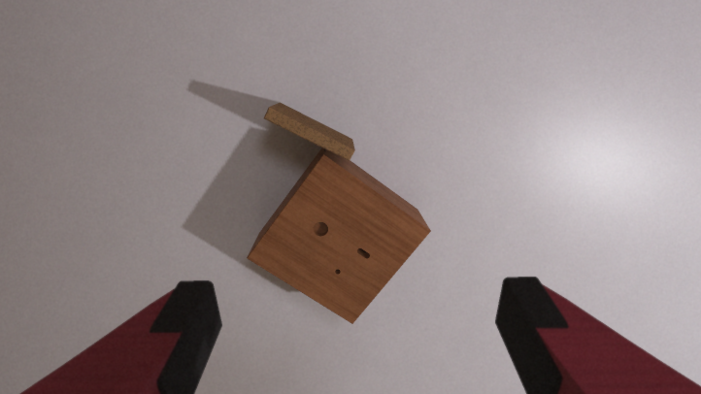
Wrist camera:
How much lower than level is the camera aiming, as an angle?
72 degrees
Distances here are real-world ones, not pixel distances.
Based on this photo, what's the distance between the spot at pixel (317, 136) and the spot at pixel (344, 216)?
6.2 centimetres
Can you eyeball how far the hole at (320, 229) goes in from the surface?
0.5 centimetres
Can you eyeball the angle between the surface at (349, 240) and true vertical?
90 degrees
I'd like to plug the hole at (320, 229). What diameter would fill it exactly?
1.1 centimetres
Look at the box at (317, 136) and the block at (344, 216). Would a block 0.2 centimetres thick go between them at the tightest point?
Yes
